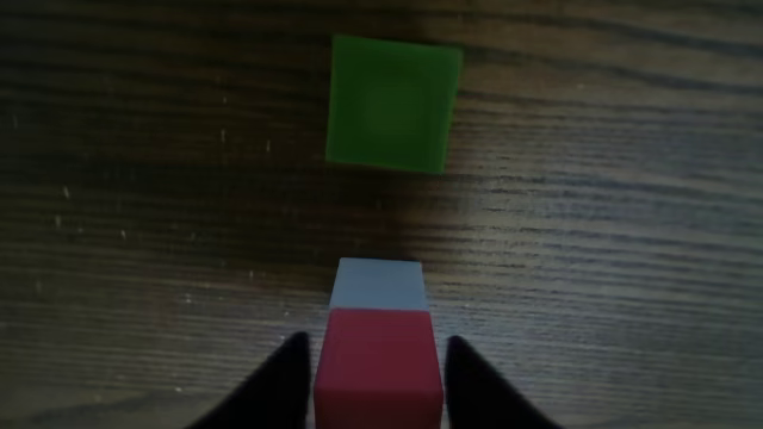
Along the gripper frame's vertical axis, how far is the grey cube at 378,284 from where the gripper points? Use centimeters. Roughly is fine. Spell it out.
Answer:
Up: one centimetre
In 3D, how far are the fingertips from the red cube at 378,372? Use centimeters. Roughly is fine. Spell it out.
Answer:
Two centimetres
How far must the end effector move forward until its tips are level with the grey cube at 378,284? Use centimeters. Roughly is fine. Spell it out.
Answer:
Two centimetres
